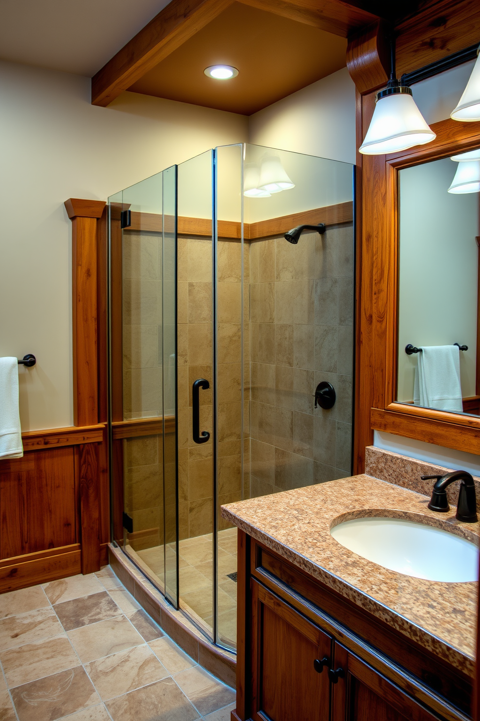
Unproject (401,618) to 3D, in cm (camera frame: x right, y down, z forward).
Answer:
(32, 51, 102)

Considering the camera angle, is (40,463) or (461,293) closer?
(461,293)

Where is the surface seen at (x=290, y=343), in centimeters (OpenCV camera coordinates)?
(20, -7, 205)

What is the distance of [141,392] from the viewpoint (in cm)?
255

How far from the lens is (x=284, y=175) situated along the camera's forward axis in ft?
6.52

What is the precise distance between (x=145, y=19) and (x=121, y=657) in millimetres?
2629

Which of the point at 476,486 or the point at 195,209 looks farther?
the point at 195,209

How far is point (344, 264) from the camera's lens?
6.82 feet

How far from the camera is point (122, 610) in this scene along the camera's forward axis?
8.12 ft

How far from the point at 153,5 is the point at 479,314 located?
1.71 metres

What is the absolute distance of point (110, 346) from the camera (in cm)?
286

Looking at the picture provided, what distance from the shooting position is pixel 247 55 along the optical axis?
2.42 metres

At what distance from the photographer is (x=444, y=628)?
3.24 ft

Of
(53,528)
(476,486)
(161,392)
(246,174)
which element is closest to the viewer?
(476,486)

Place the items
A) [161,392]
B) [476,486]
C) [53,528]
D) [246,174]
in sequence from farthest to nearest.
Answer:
[53,528] → [161,392] → [246,174] → [476,486]

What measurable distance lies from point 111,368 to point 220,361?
1126mm

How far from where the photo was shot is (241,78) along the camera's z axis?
265 cm

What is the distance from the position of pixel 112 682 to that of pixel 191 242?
172 cm

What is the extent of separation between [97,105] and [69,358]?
4.42 feet

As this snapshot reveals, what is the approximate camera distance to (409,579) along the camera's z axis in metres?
1.17

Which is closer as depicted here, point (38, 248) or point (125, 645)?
point (125, 645)

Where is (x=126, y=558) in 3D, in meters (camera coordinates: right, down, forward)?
(-0.60, 1.05, 2.76)

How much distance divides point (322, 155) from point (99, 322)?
1.47m
